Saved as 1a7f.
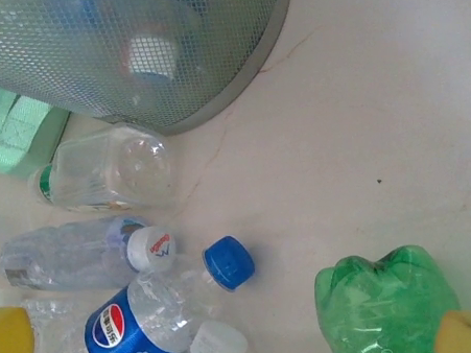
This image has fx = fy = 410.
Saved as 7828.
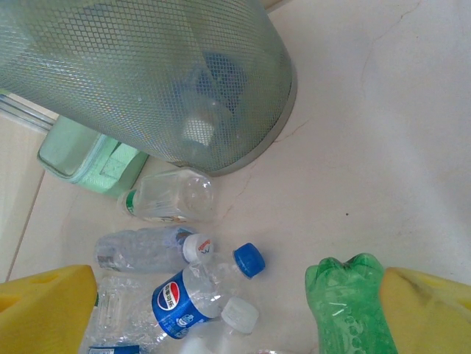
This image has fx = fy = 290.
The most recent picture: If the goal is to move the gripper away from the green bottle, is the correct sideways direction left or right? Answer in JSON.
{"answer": "left"}
